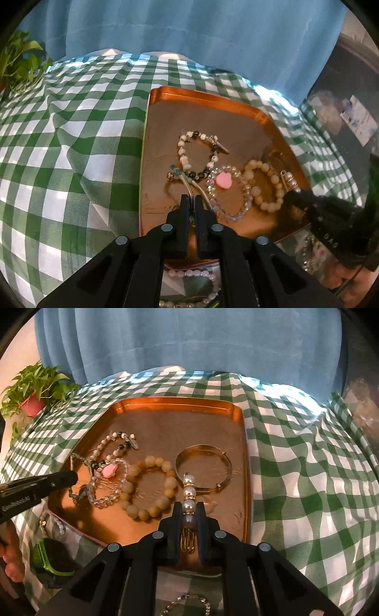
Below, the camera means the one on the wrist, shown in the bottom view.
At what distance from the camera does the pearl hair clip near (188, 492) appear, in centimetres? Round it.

12cm.

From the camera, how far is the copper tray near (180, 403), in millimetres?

248mm.

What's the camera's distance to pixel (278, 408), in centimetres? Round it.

24cm.

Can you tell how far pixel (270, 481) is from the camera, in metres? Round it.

0.14m.

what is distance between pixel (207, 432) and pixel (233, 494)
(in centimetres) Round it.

10cm.

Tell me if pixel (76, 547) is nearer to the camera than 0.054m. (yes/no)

No.

